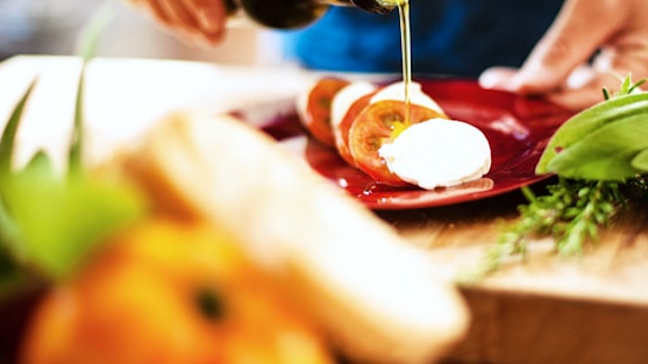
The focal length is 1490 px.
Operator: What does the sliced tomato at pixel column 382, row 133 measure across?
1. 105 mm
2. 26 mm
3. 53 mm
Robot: 3.
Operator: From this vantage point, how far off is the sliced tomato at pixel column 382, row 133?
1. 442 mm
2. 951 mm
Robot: 2.
